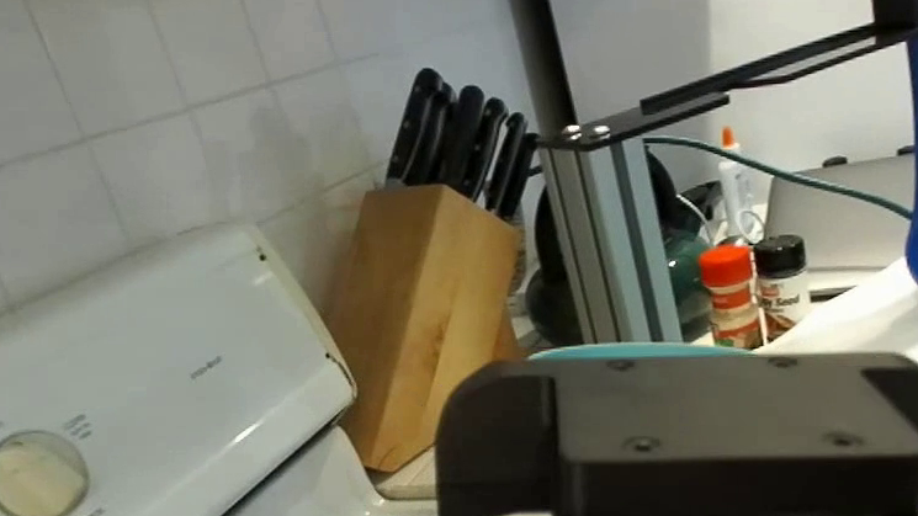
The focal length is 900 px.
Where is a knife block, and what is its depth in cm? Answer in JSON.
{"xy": [418, 307], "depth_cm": 80.5}
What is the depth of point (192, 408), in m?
0.604
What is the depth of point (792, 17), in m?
1.178
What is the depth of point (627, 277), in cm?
59.3
